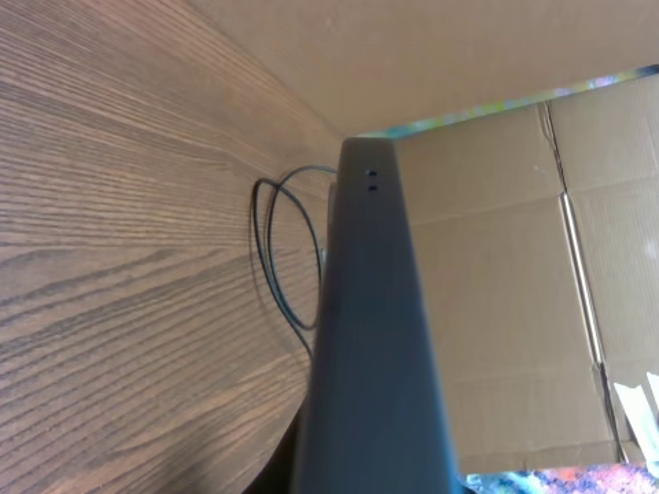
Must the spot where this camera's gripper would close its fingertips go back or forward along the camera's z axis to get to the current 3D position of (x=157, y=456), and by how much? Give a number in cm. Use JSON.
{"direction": "back", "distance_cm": 1.9}

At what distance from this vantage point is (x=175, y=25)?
425mm

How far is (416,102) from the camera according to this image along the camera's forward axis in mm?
854

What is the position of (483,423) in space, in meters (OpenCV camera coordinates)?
(0.352, 0.401, 0.983)

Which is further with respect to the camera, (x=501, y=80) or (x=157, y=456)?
(x=501, y=80)

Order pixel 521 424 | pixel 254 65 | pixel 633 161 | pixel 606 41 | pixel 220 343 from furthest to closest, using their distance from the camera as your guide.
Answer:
pixel 521 424, pixel 633 161, pixel 606 41, pixel 254 65, pixel 220 343

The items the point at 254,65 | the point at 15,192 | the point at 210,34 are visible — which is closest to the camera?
the point at 15,192

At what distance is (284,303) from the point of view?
51.9 cm

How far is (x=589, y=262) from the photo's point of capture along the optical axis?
0.913 metres

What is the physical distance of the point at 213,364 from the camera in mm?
374

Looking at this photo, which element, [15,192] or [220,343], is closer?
[15,192]

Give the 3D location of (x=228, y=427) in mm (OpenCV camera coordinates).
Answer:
(-82, 149, 374)

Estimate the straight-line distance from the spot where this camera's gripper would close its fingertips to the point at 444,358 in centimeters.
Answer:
98.3

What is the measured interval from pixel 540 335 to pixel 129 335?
34.94 inches

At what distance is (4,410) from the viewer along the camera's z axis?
21.9cm

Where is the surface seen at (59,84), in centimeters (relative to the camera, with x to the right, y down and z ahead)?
(-16.5, -10.0, 28.8)

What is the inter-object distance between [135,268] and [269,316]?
0.631 ft

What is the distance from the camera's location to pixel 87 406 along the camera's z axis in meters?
0.258

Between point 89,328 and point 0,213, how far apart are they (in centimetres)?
7.7

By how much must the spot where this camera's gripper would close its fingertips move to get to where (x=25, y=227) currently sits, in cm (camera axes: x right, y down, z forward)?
(-16.6, -4.4, 15.2)

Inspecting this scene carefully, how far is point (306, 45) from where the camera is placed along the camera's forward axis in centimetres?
58.6

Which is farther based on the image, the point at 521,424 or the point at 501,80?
the point at 521,424

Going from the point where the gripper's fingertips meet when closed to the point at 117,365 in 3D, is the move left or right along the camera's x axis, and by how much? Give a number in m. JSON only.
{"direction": "left", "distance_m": 0.136}

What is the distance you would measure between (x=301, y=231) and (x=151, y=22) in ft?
1.016

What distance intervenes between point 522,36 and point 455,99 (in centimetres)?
22.7

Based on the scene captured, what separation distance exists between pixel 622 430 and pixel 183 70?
1.040 metres

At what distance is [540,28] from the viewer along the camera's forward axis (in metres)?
0.626
